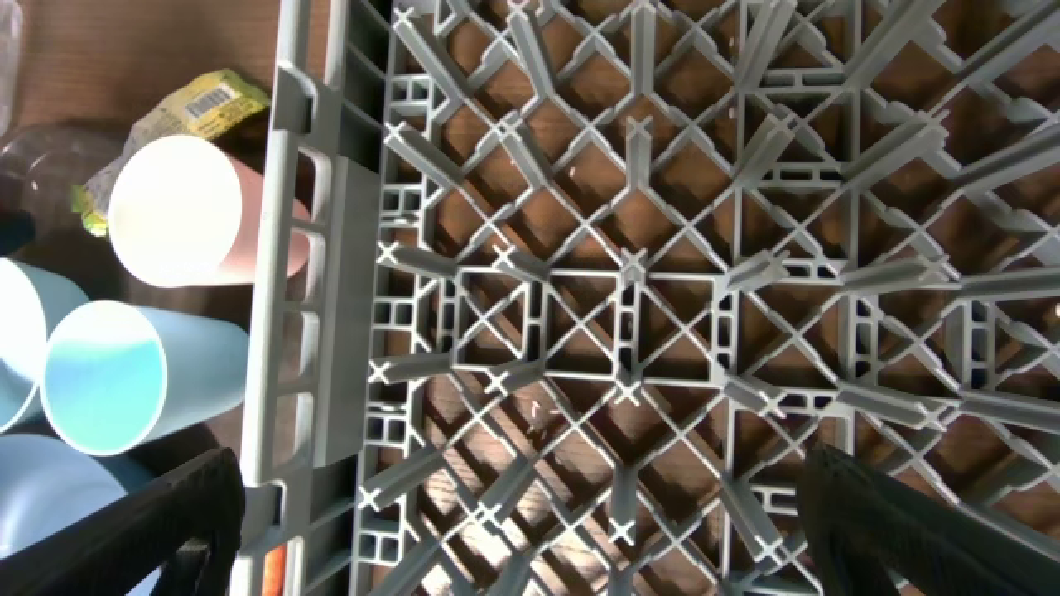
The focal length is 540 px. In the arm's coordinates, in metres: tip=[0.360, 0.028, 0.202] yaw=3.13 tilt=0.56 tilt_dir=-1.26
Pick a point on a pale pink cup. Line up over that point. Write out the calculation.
Pale pink cup: at (186, 197)
Going straight down, the gripper lands at: (598, 397)
Offset right in the image ≈ -0.198 m
Offset up in the image ≈ 0.099 m
Image right, in the arm's axes = (cos(yaw), sin(yaw)) = (cos(3.13), sin(3.13)) = (-1.000, 0.012)
Image up, in the arm's axes = (-sin(yaw), cos(yaw)) = (-0.012, -1.000)
Move = offset right × image right + offset up × image up = -0.198 × (-1.000, 0.012) + 0.099 × (-0.012, -1.000) = (0.197, -0.101) m
Goal = tip + move = (0.360, 0.028) + (0.197, -0.101) = (0.557, -0.073) m
Length of the move = √(0.197² + (-0.101)²) = 0.221 m
Lined up already (within 0.02 m)? 0.221 ≥ 0.02, so no
